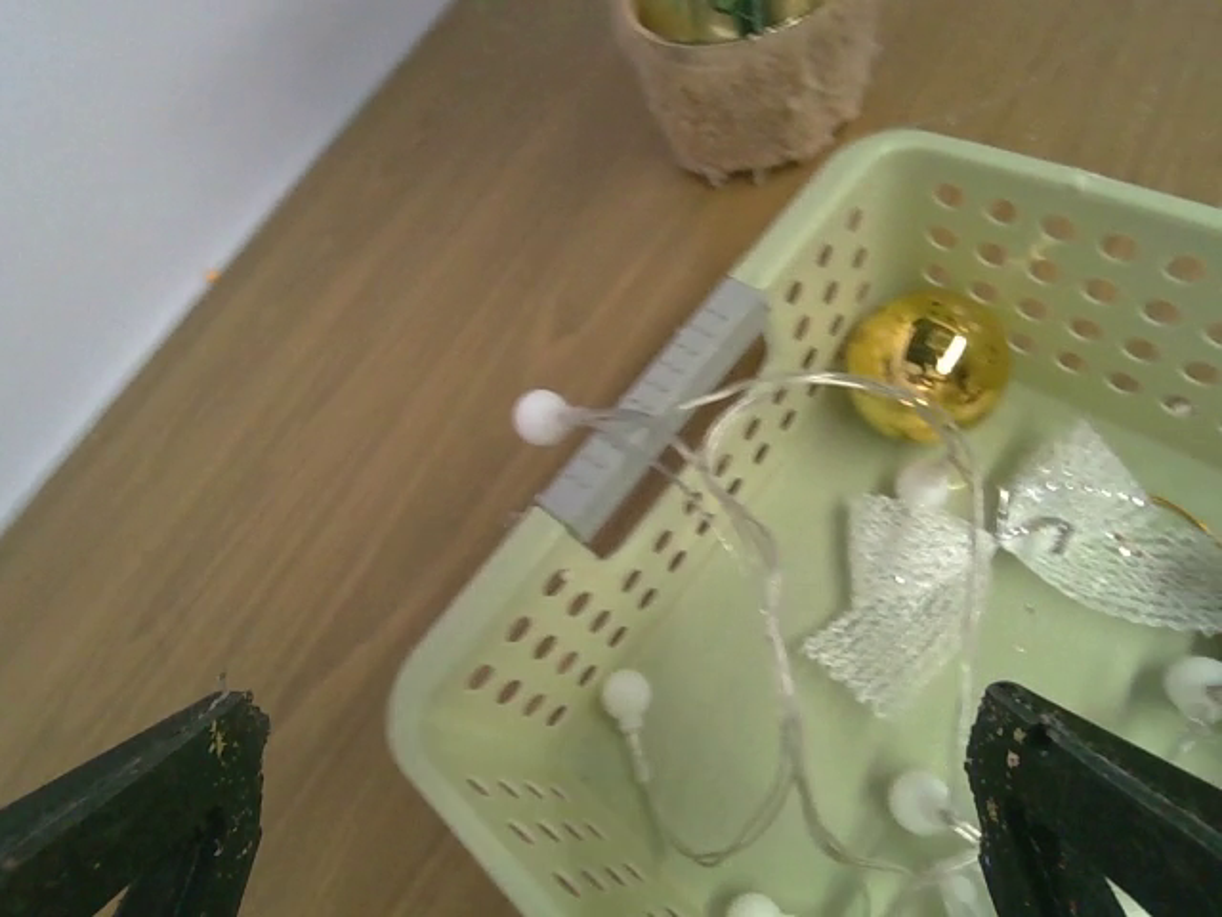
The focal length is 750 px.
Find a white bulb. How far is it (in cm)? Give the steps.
Position in the image: (541, 411)
Endpoints: (544, 390), (544, 444)
Size in pixels = 444 - 390 = 54 px
True size ~ 1.5 cm
Distance from the camera = focal length * true size / size in pixels = 750 * 1.5 / 54 = 20.8 cm
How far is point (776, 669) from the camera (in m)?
0.232
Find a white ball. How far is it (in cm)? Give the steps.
Position in the image: (919, 797)
Endpoints: (918, 772), (918, 833)
Size in pixels = 833 - 772 = 61 px
True size ~ 1.6 cm
Distance from the camera = focal length * true size / size in pixels = 750 * 1.6 / 61 = 19.7 cm
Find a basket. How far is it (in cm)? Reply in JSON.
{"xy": [1096, 268], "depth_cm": 19.3}
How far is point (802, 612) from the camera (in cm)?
23.6
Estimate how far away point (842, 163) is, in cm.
20.9
